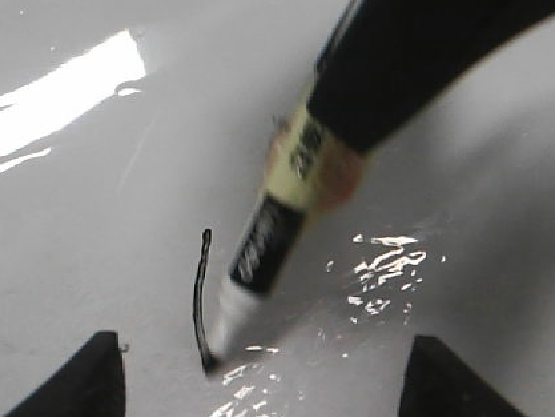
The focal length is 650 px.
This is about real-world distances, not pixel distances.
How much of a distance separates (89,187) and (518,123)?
17.8 centimetres

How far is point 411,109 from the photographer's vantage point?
0.148 metres

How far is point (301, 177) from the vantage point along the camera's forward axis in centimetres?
18.4

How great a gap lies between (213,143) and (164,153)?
1.8cm

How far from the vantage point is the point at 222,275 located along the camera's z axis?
205 millimetres

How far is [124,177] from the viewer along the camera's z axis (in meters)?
0.206

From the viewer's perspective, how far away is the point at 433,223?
0.786 ft

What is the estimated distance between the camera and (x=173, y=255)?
0.201 meters

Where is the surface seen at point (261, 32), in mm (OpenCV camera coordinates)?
(-6, -67, 248)

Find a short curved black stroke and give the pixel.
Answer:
(198, 301)

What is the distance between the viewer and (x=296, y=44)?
0.252m

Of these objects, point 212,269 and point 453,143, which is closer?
point 212,269

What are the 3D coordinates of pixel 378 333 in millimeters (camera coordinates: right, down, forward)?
(33, 40, 215)

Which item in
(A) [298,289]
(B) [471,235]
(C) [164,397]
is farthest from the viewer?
(B) [471,235]

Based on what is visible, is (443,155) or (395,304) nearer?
(395,304)

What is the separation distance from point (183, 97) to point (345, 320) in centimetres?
9.3

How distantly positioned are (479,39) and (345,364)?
4.38 inches

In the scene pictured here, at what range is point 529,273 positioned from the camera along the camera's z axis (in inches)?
9.74
